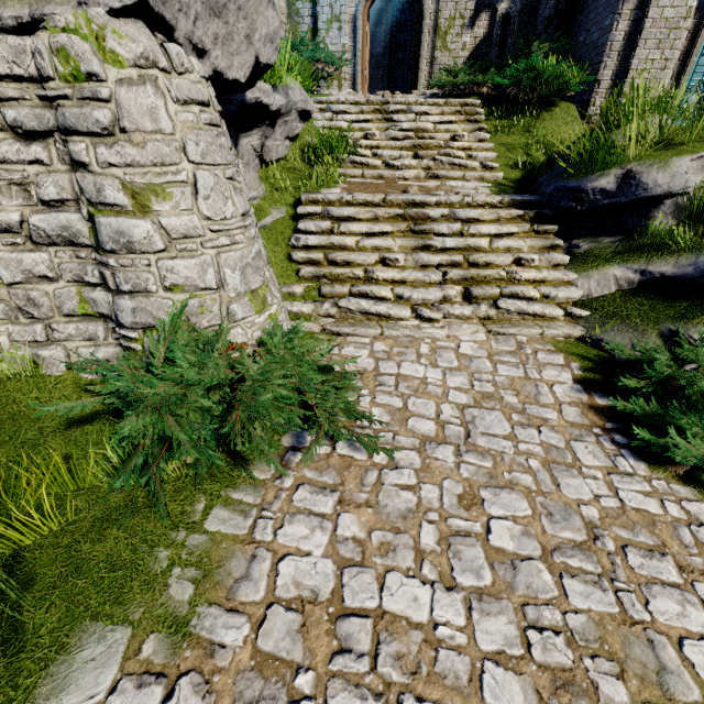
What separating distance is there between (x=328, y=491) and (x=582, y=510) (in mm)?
2321

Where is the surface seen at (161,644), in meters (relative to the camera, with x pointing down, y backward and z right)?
(1.77, -2.13, -1.16)

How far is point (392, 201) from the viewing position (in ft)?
22.0

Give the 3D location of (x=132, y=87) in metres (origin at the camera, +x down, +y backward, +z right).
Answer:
(-2.33, -3.10, -1.93)

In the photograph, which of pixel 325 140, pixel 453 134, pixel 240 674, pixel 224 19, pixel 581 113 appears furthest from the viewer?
pixel 581 113

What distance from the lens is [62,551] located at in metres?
2.55

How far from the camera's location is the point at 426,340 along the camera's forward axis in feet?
17.3

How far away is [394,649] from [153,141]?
14.6ft

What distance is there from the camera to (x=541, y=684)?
213cm

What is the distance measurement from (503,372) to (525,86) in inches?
339

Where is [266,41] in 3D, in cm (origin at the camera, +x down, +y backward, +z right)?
(-402, -456, -110)

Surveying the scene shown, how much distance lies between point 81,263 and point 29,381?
150 cm

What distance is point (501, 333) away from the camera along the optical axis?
17.7ft

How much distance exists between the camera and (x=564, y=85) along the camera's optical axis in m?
8.83

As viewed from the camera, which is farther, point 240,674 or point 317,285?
point 317,285

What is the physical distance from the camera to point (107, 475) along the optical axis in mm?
3127

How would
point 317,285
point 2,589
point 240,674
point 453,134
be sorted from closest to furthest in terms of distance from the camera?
point 240,674 < point 2,589 < point 317,285 < point 453,134

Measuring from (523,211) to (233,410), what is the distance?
644cm

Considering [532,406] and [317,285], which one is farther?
[317,285]

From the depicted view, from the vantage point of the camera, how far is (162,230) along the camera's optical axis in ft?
11.3

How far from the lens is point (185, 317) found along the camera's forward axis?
3.66 m

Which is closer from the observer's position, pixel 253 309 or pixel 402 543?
pixel 402 543

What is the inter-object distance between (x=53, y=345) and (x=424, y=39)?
13.5m
